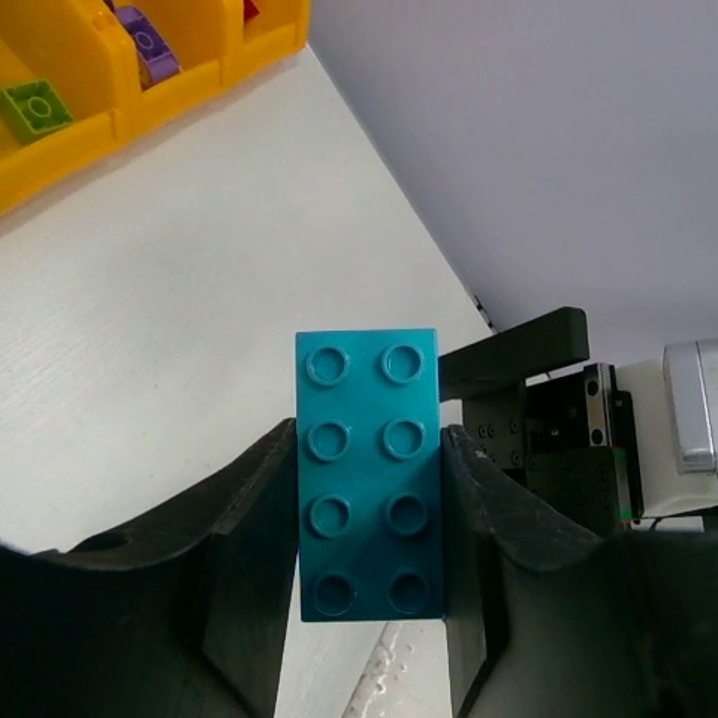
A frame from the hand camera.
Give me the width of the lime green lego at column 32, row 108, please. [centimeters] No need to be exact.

4 centimeters

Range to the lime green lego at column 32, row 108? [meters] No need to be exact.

0.37 meters

